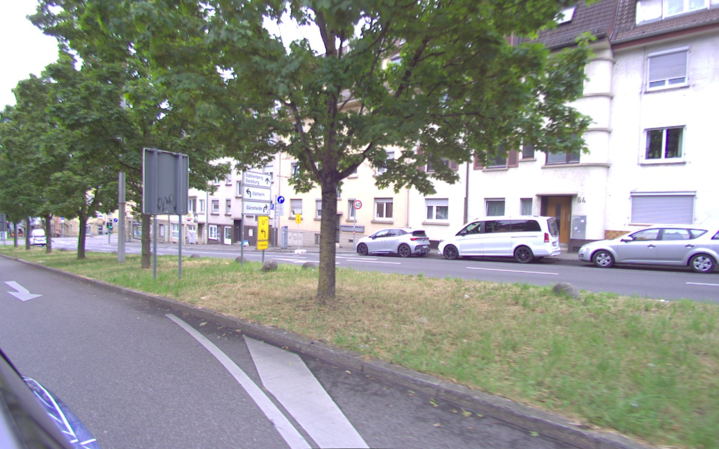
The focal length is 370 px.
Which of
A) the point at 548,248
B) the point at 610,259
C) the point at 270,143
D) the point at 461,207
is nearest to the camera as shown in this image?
the point at 270,143

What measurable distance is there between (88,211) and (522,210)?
20.2 m

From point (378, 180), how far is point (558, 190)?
42.4 ft

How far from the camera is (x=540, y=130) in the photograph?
18.9 ft

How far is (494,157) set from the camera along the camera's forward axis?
7338 mm

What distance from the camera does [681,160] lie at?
15134mm

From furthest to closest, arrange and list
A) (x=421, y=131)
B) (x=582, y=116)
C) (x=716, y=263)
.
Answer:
(x=716, y=263), (x=582, y=116), (x=421, y=131)

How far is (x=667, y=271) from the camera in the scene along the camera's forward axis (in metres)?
11.7

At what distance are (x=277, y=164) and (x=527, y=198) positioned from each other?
67.6 ft

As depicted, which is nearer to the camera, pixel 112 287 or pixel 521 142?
pixel 521 142

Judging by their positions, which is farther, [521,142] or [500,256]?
[500,256]

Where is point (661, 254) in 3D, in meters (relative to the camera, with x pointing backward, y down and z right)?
(-12.19, 0.98, 10.04)

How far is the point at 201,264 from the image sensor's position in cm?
1449

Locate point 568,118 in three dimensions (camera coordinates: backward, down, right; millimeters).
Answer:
(-5933, -1624, 3404)

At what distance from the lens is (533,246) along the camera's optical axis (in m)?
14.9

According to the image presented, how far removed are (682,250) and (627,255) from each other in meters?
1.43

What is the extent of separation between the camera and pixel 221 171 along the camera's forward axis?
564 inches

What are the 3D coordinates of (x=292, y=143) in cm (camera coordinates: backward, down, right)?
(-776, -161, -128)

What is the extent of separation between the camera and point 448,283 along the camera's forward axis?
346 inches

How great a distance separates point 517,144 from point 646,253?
9505mm

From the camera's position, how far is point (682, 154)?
15424 mm

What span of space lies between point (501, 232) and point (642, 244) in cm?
467

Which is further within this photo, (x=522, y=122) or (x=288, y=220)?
(x=288, y=220)
